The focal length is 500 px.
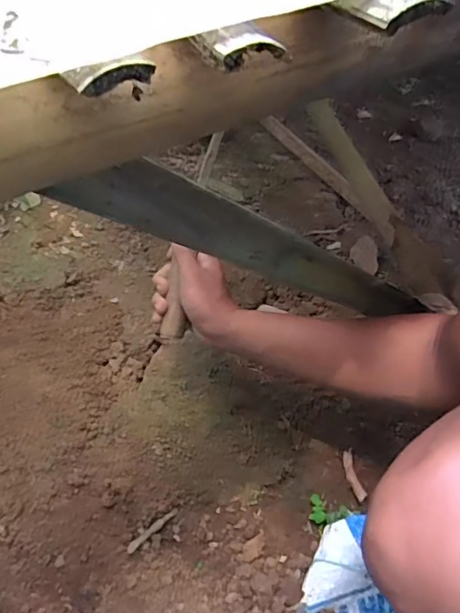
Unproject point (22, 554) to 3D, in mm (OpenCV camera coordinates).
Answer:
(-241, 290, 593)

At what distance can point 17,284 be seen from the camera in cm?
84.1

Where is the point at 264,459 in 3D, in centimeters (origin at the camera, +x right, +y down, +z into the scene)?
(4.7, 19.8, 63.9)

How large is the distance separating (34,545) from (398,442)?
0.464m

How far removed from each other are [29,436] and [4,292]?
0.899 ft

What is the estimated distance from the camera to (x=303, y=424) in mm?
661

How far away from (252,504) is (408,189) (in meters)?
0.673

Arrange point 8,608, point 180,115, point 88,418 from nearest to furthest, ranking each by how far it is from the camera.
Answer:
point 180,115 < point 8,608 < point 88,418

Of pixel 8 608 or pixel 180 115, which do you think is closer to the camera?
pixel 180 115

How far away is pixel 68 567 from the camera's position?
0.573m

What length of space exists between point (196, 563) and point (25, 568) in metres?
0.198

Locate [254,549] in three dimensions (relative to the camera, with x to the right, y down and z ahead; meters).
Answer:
(0.030, 0.283, 0.574)

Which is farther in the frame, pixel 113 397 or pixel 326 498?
pixel 113 397

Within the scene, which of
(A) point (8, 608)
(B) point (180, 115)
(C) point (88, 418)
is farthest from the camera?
(C) point (88, 418)

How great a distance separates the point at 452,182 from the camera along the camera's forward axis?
993 mm

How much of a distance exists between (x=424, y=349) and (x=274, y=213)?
52.7cm

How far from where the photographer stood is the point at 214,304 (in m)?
0.542

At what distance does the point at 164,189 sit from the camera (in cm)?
32.3

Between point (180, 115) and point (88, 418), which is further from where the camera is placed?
point (88, 418)

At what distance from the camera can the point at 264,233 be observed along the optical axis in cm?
38.5

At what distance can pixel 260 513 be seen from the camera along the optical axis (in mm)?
603

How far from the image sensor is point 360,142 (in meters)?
1.083

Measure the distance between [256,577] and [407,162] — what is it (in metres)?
0.843
